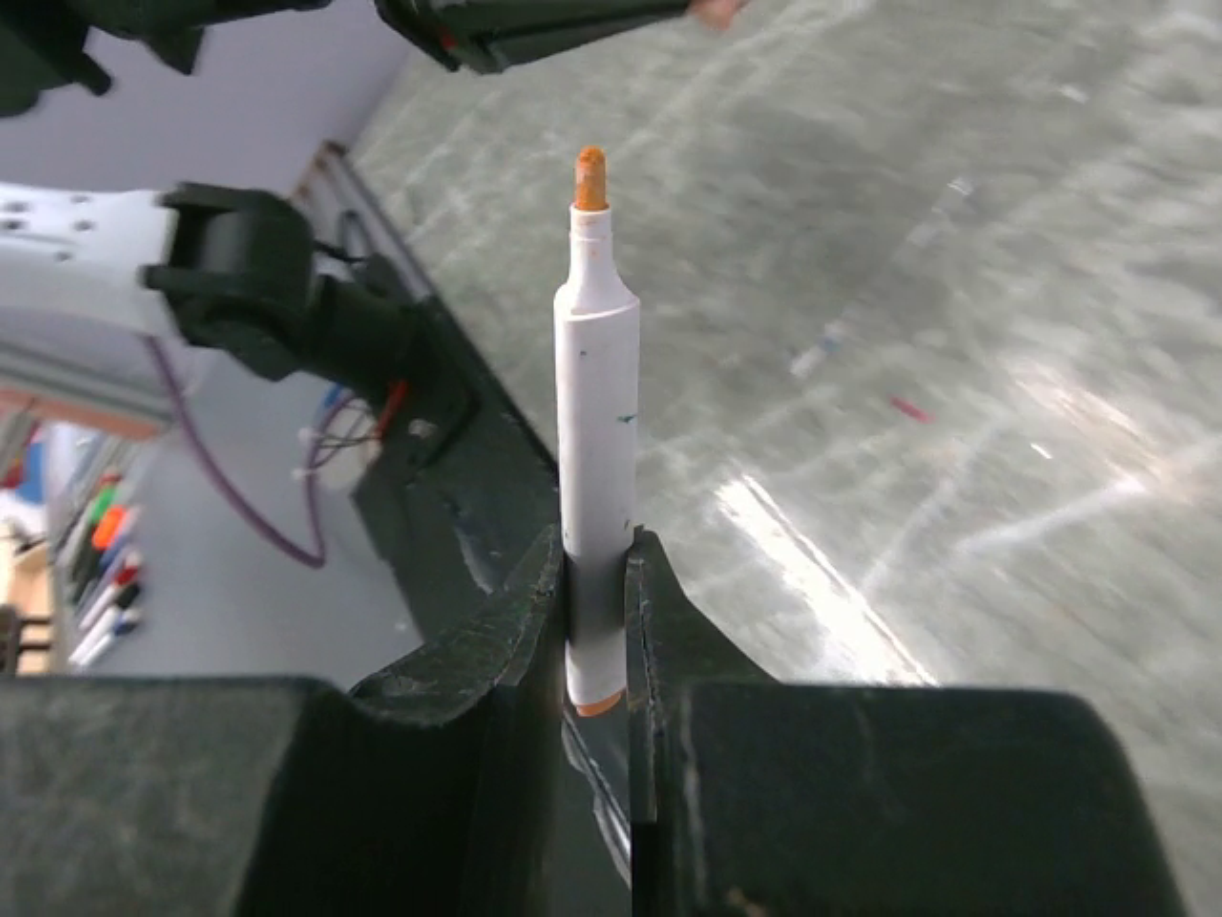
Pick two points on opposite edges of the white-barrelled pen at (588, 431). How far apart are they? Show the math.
Physical size ≈ 1.2 cm
Endpoints: (558, 431), (634, 431)
Size in the image = 634 - 558 = 76 px
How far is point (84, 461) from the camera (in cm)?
86.9
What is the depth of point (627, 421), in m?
0.118
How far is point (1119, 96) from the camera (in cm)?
26.4
